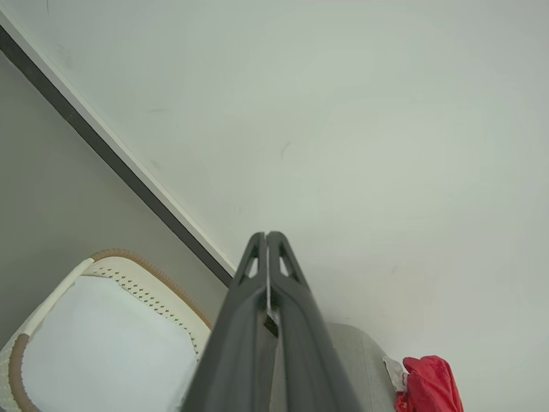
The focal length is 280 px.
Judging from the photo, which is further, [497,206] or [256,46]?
[497,206]

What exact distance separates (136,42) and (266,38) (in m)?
0.24

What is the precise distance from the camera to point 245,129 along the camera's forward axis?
0.57 m

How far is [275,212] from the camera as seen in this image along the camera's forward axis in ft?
2.19

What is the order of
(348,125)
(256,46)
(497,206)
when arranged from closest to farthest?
(256,46)
(348,125)
(497,206)

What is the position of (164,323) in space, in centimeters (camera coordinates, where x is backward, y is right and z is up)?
(-49.1, -20.0, -21.5)

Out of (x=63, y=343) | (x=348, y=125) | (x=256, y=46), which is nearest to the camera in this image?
(x=63, y=343)

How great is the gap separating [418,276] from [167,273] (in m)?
0.63

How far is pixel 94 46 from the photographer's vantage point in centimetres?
51.0

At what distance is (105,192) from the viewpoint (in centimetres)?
59.8

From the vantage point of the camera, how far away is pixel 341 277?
29.83 inches

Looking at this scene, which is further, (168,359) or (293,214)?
(293,214)

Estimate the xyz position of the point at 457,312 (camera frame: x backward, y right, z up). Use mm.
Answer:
(-783, 515, -300)

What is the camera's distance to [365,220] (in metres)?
0.66

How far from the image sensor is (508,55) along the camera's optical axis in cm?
46.6

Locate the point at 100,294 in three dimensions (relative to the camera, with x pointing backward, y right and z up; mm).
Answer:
(-421, -276, -142)

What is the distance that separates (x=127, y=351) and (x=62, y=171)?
14.62 inches

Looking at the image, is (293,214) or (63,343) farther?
(293,214)

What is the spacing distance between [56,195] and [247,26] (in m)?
0.46

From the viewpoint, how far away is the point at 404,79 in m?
0.50

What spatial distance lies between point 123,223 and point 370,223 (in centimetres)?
56.3

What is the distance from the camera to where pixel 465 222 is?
63.3 cm

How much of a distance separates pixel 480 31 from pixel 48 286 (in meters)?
0.81
